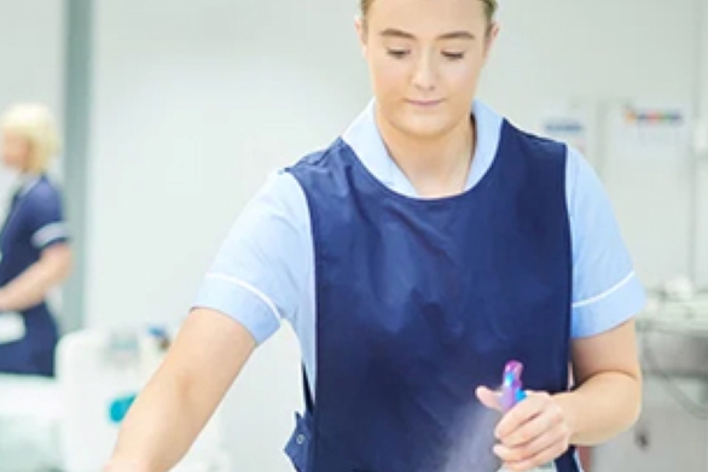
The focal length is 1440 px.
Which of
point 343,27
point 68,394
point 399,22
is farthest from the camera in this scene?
point 343,27

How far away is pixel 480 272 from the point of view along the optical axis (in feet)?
4.82

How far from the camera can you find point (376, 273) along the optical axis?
1.45 meters

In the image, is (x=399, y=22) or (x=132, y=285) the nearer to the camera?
(x=399, y=22)

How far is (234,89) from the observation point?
5.22 m

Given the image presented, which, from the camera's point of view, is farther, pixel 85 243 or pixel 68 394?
pixel 85 243

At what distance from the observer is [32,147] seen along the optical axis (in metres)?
4.61

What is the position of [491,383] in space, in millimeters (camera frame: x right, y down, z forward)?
(139, 150, 1467)

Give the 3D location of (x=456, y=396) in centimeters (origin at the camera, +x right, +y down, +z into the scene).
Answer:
(10, 16, 146)

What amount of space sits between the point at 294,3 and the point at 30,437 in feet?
5.95

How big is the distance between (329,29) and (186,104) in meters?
0.62

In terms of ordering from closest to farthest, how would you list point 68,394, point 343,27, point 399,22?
1. point 399,22
2. point 68,394
3. point 343,27

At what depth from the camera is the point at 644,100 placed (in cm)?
483

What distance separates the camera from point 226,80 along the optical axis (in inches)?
206

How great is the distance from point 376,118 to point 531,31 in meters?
3.46

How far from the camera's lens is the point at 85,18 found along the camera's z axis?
537 cm

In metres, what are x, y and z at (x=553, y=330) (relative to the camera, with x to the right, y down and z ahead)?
(0.20, 0.10, 1.48)

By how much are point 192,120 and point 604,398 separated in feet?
13.0

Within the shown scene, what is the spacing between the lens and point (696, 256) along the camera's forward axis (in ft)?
15.9

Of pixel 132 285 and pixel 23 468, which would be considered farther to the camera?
pixel 132 285

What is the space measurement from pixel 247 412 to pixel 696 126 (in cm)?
186

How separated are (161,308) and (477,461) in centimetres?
397

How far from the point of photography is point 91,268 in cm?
543
